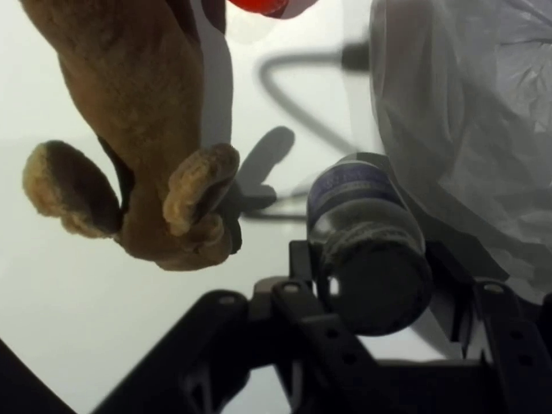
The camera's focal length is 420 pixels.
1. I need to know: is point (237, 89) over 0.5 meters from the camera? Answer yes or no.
No
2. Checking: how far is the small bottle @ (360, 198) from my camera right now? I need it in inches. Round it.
Roughly 6 inches
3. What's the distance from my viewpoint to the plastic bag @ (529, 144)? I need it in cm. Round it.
Roughly 21 centimeters
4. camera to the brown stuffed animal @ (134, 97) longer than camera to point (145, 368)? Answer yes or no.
Yes
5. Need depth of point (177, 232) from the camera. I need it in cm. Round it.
Roughly 19 centimeters
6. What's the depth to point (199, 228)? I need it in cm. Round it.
Roughly 20 centimeters
